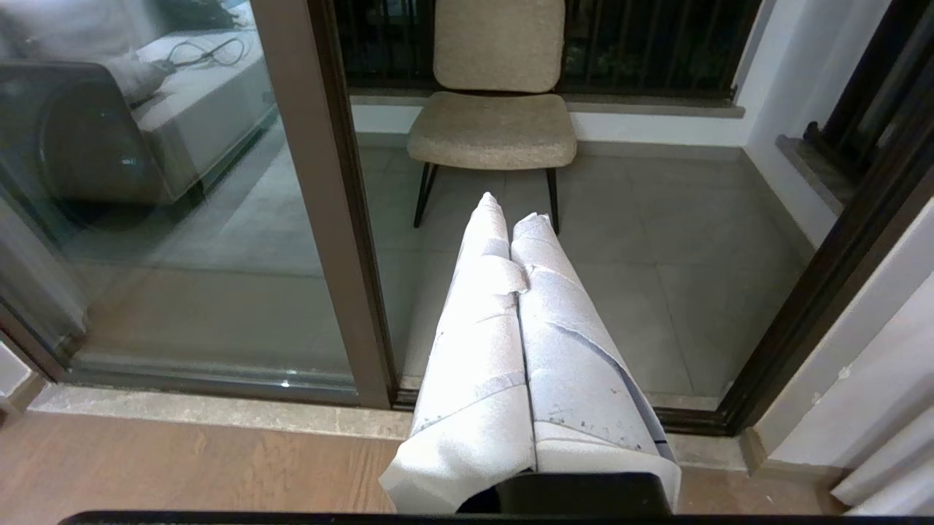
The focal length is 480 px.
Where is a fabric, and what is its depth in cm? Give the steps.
Location: (475, 132)
Edges: (411, 129), (574, 132)
Span in pixels = √((574 − 411)² + (132 − 129)²) = 163 px
Physical span ≈ 61.7 cm
Depth = focal length × physical span ÷ span in pixels = 480 × 61.7 ÷ 163 = 181.7 cm
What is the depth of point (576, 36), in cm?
215.9
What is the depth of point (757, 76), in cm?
214.8
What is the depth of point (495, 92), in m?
2.085
